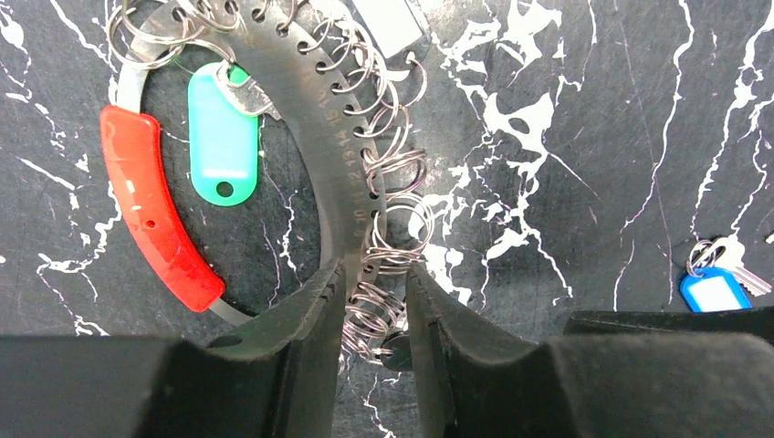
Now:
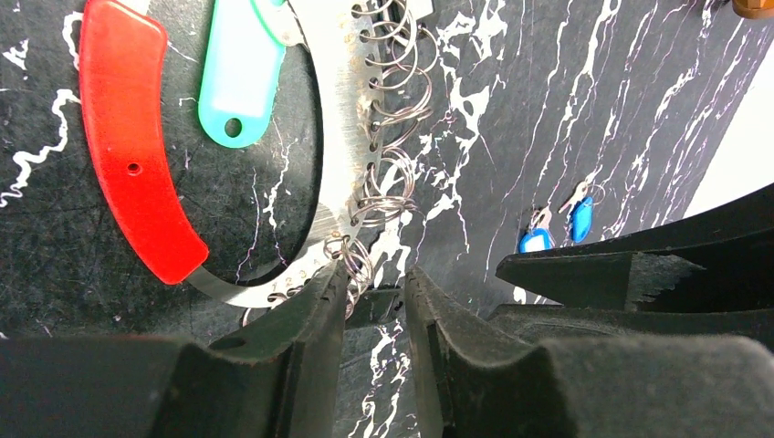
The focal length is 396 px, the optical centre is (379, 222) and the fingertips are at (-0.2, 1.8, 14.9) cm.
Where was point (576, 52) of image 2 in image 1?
[736, 4]
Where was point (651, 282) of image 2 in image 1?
out of view
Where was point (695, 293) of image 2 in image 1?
out of view
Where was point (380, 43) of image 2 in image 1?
[357, 91]
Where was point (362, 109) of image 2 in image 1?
[352, 159]
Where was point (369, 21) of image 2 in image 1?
[338, 74]
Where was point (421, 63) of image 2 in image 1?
[424, 93]
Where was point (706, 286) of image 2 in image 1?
out of view
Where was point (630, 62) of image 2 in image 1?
out of view
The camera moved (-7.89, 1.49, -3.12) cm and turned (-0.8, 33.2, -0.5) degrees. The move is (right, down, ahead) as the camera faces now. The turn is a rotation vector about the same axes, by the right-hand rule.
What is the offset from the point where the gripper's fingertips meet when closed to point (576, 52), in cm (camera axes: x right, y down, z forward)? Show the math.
Match in image 1: (736, 4)
Lens distortion: small
Without the rotation = (736, 4) rotated by (0.8, -33.2, 0.5) degrees = (443, 54)
Shift in x = 443 − 576 = -133 px
Pixels from centre = 443 − 379 = 64 px
Depth = (focal length × move right − pixels from centre × move ahead) / shift = (396 × (-7.89) − 64 × (-3.12)) / (-133) = (-3124.44 − (-199.68)) / (-133) = -2924.76 / (-133) = 22.0 cm
Right of the camera ≈ 11.1 cm
Down from the camera ≈ -9.6 cm
Offset = (right, down, depth) − fingertips = (11.1, -9.6, 22.0) − (-0.2, 1.8, 14.9) = (11.3, -11.4, 7.1) cm
Between the fingers? no
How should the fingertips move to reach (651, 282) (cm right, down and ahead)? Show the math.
Match in image 1: out of view, so can't triangulate
Depth ≈ 16.5 cm
Right of the camera ≈ 11.5 cm
Down from the camera ≈ 2.5 cm
Offset = (right, down, depth) − fingertips = (11.5, 2.5, 16.5) − (-0.2, 1.8, 14.9) = (11.7, 0.7, 1.6) cm
Between the fingers? no
